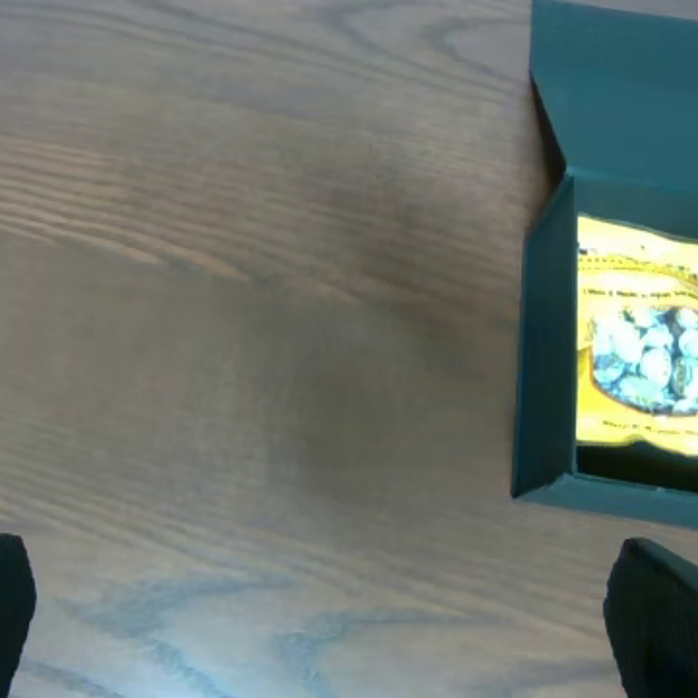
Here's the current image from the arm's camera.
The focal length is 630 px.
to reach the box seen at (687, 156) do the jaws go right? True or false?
True
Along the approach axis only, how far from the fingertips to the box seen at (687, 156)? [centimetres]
34 centimetres.
